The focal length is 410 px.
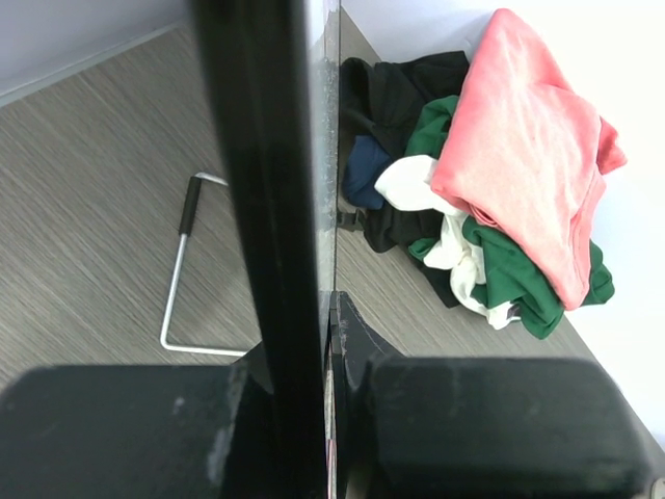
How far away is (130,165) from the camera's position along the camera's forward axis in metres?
0.330

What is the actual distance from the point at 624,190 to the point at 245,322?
18.39 inches

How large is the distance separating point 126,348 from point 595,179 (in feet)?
1.548

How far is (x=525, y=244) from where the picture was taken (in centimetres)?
35.4

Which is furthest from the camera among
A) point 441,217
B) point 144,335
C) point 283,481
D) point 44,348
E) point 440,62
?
point 440,62

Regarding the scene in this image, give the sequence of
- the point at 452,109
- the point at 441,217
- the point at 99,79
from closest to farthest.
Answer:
the point at 99,79
the point at 452,109
the point at 441,217

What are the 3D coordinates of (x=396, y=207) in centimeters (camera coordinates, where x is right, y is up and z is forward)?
(6.3, 4.4, 40.7)

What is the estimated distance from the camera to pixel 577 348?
65.5cm

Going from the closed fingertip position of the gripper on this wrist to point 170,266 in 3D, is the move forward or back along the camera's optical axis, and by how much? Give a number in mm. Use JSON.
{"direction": "forward", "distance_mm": 180}

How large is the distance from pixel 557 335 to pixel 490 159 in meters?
0.416

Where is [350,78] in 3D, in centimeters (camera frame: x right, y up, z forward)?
(1.8, 17.9, 42.1)

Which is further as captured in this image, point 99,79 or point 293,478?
point 99,79

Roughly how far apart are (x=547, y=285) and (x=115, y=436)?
0.426 meters

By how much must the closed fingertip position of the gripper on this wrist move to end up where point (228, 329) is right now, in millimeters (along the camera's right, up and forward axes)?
(-86, -47, 195)

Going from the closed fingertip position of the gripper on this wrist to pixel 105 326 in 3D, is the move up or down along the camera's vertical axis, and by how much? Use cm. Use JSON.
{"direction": "down", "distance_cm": 3.6}

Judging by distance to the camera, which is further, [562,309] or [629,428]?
[562,309]

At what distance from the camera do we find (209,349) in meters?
0.332

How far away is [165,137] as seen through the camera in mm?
352

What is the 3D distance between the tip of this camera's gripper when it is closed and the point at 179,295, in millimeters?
217

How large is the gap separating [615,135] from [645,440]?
0.577 metres

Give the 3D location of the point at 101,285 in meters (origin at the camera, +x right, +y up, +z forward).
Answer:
(-0.171, -0.025, 0.298)

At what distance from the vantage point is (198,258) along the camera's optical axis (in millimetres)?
345

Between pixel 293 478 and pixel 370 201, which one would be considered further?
pixel 370 201

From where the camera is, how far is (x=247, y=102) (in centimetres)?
4.1

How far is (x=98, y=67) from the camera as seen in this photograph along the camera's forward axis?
333 millimetres

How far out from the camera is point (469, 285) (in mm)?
425

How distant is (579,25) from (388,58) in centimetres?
22.1
